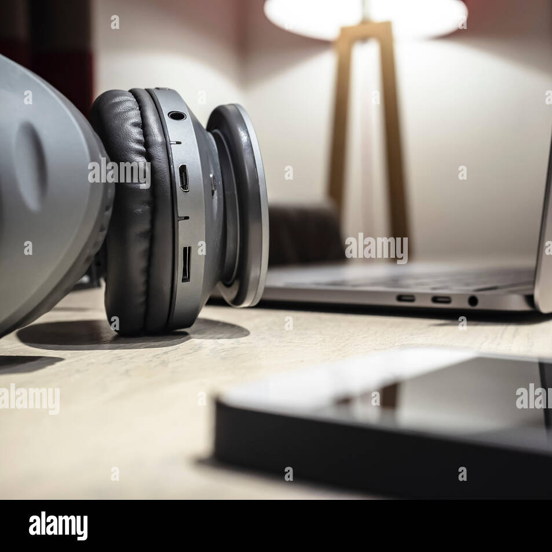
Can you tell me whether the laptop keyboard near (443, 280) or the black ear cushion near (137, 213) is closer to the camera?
The black ear cushion is closer.
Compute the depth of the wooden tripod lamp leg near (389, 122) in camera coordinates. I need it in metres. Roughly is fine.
Close to 1.08 metres.
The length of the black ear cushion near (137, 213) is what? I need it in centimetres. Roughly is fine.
I'd guess 8 centimetres.
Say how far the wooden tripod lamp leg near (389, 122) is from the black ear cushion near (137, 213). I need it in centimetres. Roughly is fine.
I get 77 centimetres.
